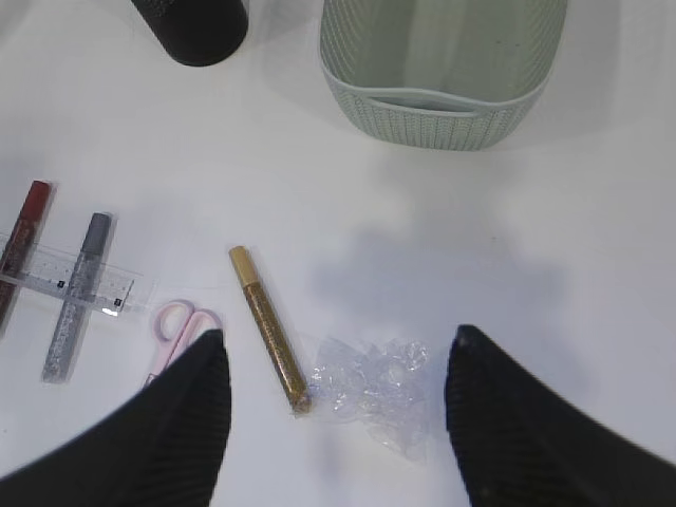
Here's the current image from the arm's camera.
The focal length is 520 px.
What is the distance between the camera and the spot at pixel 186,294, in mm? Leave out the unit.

393

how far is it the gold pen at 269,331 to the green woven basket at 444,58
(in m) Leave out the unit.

0.254

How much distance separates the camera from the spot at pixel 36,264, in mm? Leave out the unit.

417

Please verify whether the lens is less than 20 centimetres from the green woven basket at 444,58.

No

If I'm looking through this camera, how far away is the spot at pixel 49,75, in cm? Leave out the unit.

47.8

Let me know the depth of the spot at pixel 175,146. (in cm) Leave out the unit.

43.6

